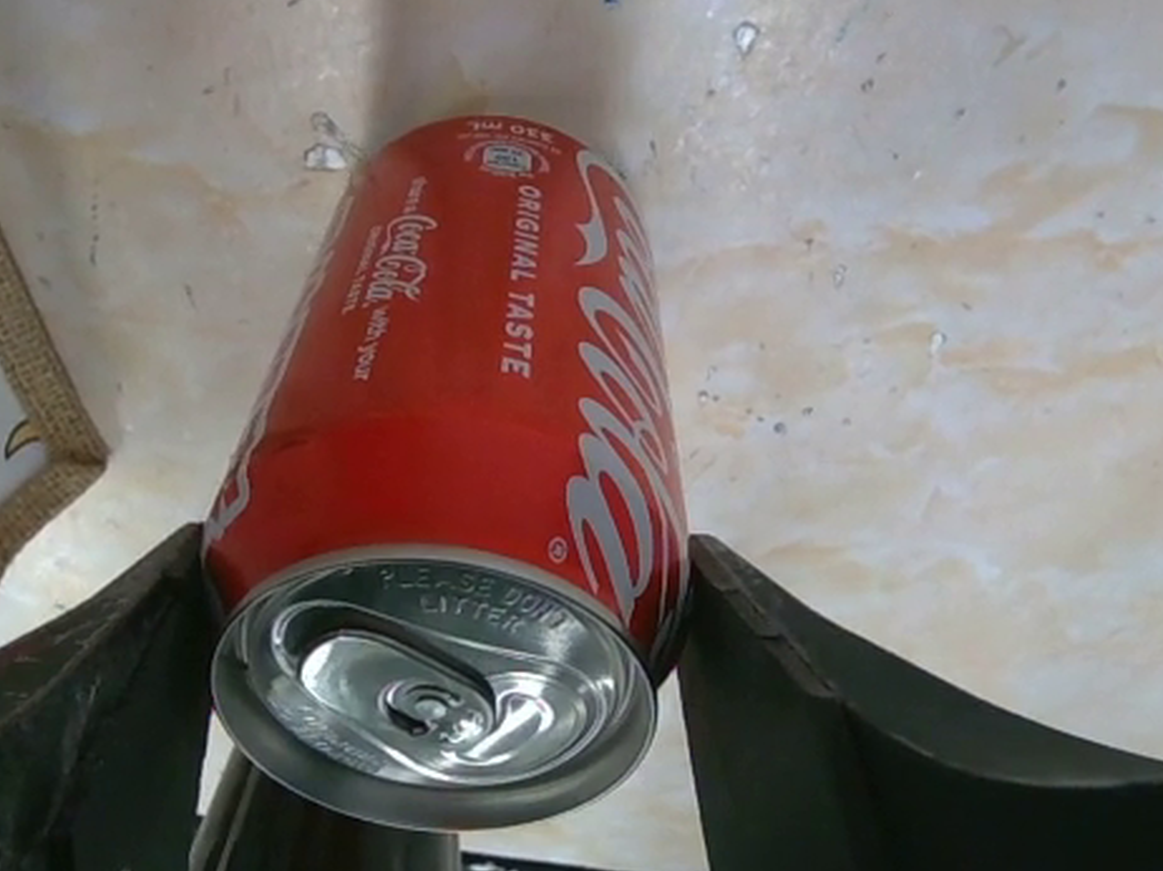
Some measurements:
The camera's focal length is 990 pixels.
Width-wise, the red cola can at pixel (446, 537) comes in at 0.06 meters.
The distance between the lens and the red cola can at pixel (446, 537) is 0.10 meters.
